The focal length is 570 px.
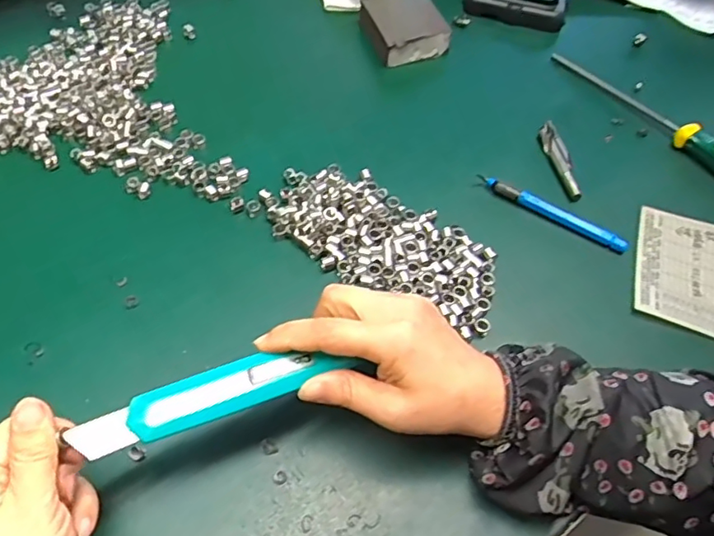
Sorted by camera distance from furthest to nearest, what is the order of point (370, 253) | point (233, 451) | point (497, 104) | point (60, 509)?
point (497, 104) > point (370, 253) > point (233, 451) > point (60, 509)

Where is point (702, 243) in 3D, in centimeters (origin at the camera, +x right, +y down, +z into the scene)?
(27.8, -2.0, 45.7)

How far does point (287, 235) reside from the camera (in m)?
0.43

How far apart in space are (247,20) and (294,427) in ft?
1.45

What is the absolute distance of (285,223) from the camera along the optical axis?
0.43 metres

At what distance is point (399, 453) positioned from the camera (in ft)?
1.14

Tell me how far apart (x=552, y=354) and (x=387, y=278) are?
127mm

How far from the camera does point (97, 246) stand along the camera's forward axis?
41.7 centimetres

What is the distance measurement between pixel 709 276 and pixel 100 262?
457 millimetres

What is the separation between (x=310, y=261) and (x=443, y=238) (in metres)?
0.10

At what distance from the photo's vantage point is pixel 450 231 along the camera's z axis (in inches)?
17.06

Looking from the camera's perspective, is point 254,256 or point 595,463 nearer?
point 595,463

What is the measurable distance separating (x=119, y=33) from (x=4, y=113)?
0.14 meters

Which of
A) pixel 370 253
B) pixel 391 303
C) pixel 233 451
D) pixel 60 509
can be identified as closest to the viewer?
pixel 60 509

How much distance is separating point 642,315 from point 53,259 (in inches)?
16.86

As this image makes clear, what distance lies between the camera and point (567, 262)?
44.7cm

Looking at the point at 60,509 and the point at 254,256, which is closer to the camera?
the point at 60,509

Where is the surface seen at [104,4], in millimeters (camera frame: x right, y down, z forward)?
(-256, -266, 575)

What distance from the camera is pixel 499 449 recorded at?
310 mm

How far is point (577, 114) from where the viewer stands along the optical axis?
20.91 inches

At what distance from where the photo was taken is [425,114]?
21.37 inches

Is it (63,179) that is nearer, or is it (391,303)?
(391,303)

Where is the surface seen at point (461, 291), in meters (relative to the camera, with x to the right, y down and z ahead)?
(0.075, 0.017, 0.404)
